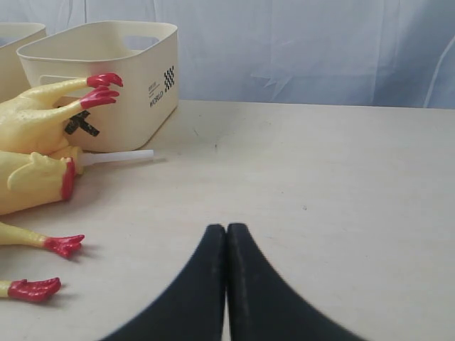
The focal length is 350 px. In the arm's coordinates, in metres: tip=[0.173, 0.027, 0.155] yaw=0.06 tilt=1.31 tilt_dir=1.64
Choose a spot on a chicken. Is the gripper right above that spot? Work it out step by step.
Chicken: at (32, 124)
Going straight down, the gripper lands: below the image
Error right in the image ~ -0.224 m
Error up in the image ~ 0.278 m
Image right, in the arm's axes = (cos(yaw), sin(yaw)) = (cos(0.06), sin(0.06)) = (0.998, 0.060)
Image up, in the arm's axes = (-sin(yaw), cos(yaw)) = (-0.060, 0.998)
Move = error right * image right + error up * image up = -0.224 * (0.998, 0.060) + 0.278 * (-0.060, 0.998) = (-0.240, 0.264) m
Goal = tip + move = (0.173, 0.027) + (-0.240, 0.264) = (-0.067, 0.291) m
Length of the move = sqrt((-0.240)**2 + 0.264**2) = 0.357 m
Lined up (within 0.02 m)? 0.357 >= 0.02, so no
